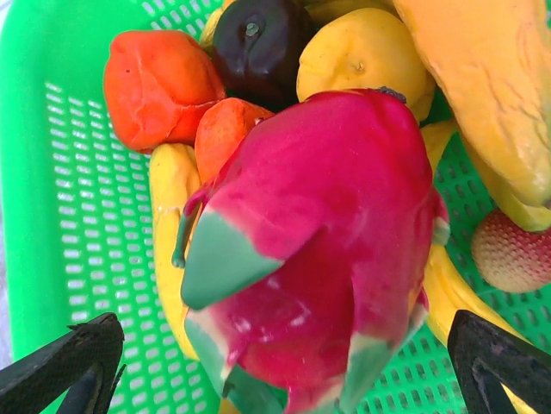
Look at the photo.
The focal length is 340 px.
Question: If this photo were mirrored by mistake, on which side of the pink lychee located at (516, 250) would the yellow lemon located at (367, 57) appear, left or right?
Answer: Right

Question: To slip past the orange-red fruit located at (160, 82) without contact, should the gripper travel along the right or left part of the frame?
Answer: Right

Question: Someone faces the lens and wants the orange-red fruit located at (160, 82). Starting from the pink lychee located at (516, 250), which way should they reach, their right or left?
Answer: Right

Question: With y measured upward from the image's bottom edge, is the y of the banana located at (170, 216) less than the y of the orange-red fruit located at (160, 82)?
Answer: Yes

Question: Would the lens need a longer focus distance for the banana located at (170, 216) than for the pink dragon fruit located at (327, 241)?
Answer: Yes

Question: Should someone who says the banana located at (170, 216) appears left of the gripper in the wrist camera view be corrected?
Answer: No

